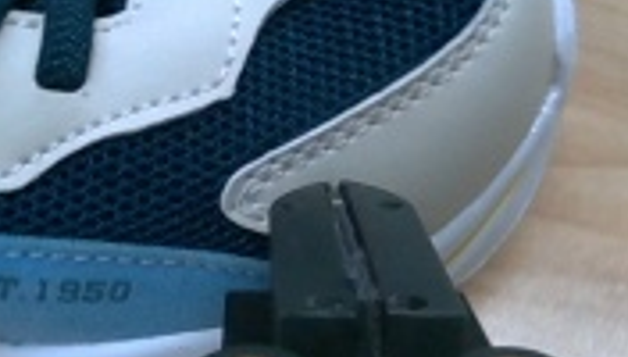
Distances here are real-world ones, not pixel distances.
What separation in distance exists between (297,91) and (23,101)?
0.040 metres

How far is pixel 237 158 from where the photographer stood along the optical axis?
0.113 meters

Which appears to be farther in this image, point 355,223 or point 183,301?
point 183,301

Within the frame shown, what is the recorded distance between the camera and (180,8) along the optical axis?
11.6 centimetres

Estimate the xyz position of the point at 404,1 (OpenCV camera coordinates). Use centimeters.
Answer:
(1.4, -2.8, 12.4)

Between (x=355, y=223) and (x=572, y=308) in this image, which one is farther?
(x=572, y=308)

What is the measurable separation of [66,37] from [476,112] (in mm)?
64

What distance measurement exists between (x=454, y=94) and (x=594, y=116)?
0.044 m

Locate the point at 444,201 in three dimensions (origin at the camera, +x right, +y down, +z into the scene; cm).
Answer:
(1.9, 0.4, 11.6)

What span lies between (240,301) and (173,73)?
0.040m

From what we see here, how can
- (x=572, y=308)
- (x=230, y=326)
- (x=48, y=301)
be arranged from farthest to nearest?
(x=572, y=308), (x=48, y=301), (x=230, y=326)

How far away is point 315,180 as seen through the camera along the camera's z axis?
0.099m

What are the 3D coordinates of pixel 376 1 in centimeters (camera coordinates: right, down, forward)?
(1.0, -2.8, 12.4)

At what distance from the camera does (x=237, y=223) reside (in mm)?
109

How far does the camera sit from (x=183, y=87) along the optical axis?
114 millimetres

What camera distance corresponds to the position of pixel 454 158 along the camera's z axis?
4.52 inches

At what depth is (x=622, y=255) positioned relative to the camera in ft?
0.452

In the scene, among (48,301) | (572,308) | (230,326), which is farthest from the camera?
(572,308)

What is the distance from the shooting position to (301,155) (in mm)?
105

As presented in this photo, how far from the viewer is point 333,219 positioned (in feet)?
0.310

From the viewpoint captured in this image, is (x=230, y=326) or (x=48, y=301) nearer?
(x=230, y=326)

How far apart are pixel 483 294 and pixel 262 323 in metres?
0.062
